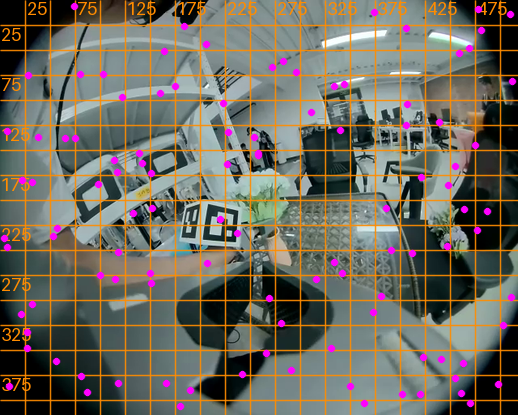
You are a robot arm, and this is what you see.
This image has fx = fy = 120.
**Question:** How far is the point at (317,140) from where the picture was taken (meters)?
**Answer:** roughly 1.05 m

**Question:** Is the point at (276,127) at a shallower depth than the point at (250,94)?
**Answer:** no

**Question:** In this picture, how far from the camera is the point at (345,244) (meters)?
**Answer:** roughly 0.33 m

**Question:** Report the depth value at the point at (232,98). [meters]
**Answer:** roughly 2.89 m

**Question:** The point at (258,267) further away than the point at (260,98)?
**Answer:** no

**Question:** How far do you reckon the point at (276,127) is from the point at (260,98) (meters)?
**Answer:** roughly 1.16 m

